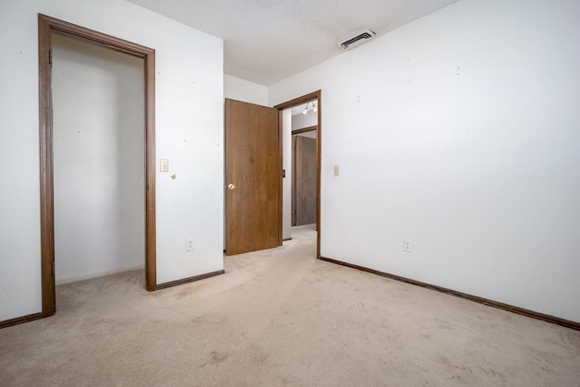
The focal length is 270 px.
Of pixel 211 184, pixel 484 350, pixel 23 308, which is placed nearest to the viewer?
pixel 484 350

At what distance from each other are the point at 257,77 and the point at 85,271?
3095mm

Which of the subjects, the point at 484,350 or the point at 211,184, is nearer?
the point at 484,350

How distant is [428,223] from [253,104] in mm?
2602

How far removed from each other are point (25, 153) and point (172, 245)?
4.02 feet

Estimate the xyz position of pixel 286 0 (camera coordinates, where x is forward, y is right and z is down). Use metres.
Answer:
(2.20, -0.03, -1.58)

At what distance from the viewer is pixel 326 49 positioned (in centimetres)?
300

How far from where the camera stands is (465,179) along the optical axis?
2219mm

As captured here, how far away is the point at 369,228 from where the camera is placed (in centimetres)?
288

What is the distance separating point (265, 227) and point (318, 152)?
1.30 meters

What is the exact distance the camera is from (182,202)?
2.57 metres

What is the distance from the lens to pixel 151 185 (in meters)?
2.36

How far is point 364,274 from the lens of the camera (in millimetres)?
2791

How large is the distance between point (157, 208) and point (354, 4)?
7.94ft

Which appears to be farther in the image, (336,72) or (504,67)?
(336,72)

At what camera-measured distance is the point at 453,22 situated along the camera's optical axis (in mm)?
2251

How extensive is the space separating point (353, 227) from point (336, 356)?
1.71 metres

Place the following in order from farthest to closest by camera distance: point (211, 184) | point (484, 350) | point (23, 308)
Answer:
point (211, 184), point (23, 308), point (484, 350)

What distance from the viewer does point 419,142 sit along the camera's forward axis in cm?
249

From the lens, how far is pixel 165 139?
8.04 ft

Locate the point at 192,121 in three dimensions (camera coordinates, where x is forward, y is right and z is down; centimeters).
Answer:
(262, -94, -70)

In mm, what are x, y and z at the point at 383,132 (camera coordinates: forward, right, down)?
(2746, 955, -622)

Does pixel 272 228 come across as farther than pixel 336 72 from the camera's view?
Yes
